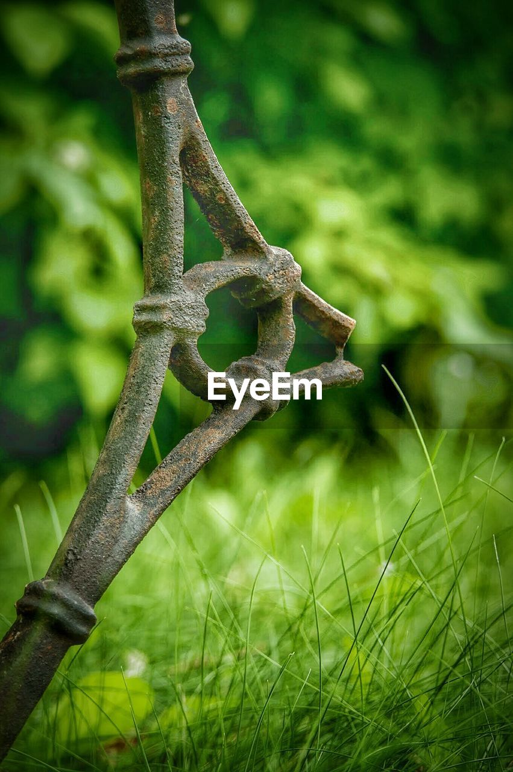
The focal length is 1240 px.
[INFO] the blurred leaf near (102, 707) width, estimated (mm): 41
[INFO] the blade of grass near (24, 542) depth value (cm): 76.2
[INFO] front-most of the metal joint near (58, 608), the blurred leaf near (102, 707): metal joint
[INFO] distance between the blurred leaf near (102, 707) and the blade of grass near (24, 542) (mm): 112
